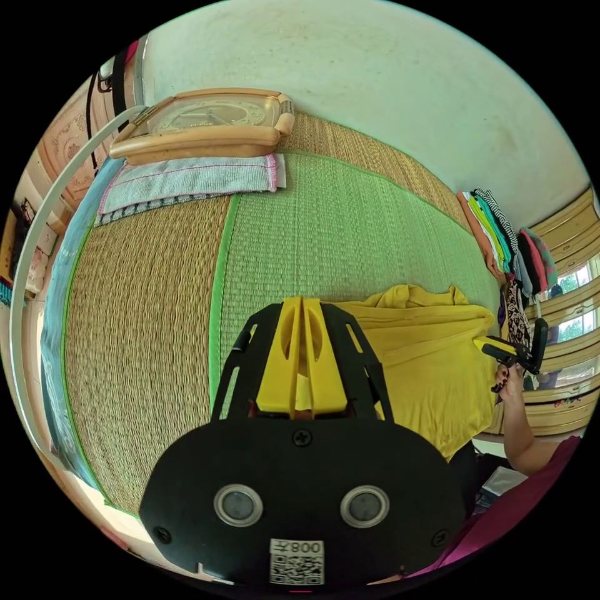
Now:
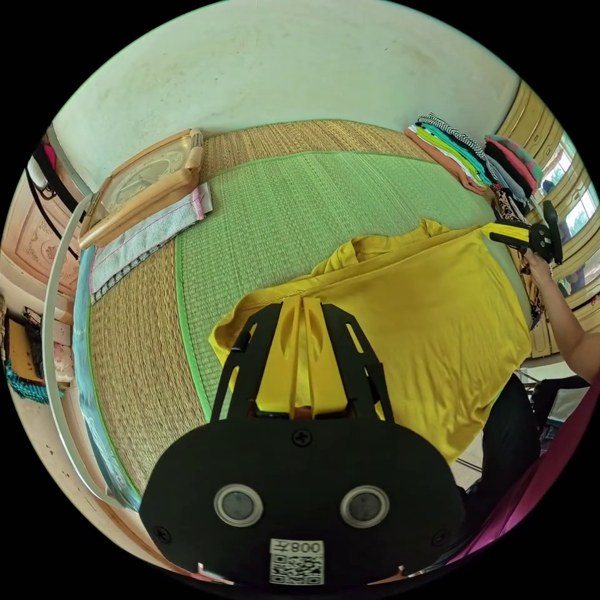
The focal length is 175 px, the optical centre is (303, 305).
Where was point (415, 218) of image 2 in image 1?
[448, 282]
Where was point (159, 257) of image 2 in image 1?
[204, 209]
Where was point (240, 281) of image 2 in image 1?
[297, 281]
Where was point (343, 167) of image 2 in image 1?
[408, 208]
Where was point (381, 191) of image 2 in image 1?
[430, 246]
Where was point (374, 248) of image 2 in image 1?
[416, 298]
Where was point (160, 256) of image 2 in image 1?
[206, 208]
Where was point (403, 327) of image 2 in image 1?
[416, 375]
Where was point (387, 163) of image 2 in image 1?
[440, 220]
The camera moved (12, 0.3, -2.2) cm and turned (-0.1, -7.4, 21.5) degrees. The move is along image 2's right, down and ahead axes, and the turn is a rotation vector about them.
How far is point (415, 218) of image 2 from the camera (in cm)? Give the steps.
Same point in image 1: (448, 282)
Lens distortion: too large to triangulate
Depth ≈ 37.5 cm
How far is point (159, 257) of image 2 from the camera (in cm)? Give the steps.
Same point in image 1: (204, 209)
Lens distortion: too large to triangulate
Depth ≈ 29.1 cm
